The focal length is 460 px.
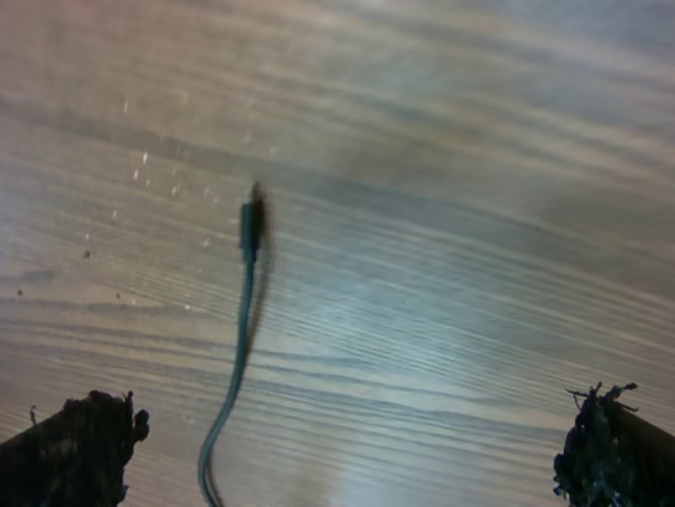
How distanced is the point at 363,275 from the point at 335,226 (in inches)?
1.05

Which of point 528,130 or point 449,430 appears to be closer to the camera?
point 528,130

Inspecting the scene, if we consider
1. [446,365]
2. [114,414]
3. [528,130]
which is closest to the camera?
[114,414]

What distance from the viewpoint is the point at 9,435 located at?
0.340m

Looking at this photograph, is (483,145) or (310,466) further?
(310,466)

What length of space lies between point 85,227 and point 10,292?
0.080 m

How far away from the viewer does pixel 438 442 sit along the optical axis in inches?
9.51

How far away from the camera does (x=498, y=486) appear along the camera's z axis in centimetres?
24.4

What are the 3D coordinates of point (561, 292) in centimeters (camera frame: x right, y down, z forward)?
(9.6, 1.7, 19.2)

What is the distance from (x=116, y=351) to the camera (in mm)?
275

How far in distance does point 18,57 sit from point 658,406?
1.091 ft

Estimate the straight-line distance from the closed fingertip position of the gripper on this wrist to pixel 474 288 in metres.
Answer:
0.122

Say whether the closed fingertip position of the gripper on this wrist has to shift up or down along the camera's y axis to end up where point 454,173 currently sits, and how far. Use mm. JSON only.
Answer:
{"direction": "up", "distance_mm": 67}

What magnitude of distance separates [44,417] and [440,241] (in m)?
0.299

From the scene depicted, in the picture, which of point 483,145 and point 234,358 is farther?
point 234,358

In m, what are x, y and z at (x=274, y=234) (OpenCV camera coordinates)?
(-0.029, -0.009, 0.215)

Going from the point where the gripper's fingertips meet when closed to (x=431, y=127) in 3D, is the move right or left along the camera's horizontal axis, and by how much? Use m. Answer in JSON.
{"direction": "right", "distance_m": 0.033}

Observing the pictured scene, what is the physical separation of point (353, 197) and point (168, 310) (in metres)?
0.125

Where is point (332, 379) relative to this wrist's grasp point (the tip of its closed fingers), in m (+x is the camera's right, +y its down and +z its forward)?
(-0.006, 0.032, 0.147)

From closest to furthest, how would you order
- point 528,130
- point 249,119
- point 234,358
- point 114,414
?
point 114,414 < point 528,130 < point 249,119 < point 234,358

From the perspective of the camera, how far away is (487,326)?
0.678 ft

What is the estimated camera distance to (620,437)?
0.077 m

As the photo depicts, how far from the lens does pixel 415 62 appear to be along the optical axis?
17.0 cm

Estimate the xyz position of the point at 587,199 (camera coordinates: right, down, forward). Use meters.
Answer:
(0.098, -0.021, 0.174)

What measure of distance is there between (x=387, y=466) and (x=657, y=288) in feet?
0.549

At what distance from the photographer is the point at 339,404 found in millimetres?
248

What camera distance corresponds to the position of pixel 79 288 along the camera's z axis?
0.856ft
